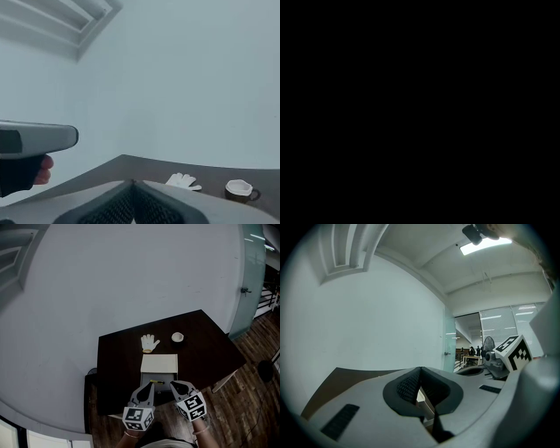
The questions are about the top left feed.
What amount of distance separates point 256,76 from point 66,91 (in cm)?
159.7

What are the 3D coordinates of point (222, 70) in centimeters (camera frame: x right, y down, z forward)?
(55.3, -27.9, 81.2)

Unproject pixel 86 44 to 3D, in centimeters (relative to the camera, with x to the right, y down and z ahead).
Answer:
(-57.8, -72.9, 130.9)

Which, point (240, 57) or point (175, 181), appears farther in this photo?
point (240, 57)

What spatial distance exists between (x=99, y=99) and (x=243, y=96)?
112.0cm

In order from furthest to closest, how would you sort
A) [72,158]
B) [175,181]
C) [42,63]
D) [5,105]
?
[72,158], [42,63], [5,105], [175,181]

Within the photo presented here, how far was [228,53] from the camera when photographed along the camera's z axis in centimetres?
79.6

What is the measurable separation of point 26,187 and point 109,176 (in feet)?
2.007

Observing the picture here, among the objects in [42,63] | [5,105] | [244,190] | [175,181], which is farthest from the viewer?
[42,63]

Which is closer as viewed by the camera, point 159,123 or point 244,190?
point 244,190

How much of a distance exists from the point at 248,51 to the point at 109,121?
118.7 cm

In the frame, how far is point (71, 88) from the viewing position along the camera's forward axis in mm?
1300

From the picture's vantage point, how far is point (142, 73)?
1.032 m

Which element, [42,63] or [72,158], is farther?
[72,158]

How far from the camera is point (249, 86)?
74.5 centimetres

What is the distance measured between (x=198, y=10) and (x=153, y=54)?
0.520 metres

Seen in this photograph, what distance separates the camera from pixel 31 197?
40.0cm

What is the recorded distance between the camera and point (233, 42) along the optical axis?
783mm

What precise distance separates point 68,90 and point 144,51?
843 millimetres

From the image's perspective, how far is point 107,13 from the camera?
4.010 feet

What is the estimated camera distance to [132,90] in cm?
106.0

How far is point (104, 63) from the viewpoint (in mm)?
1194

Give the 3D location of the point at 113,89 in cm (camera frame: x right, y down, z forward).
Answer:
(-22.5, -19.2, 113.3)
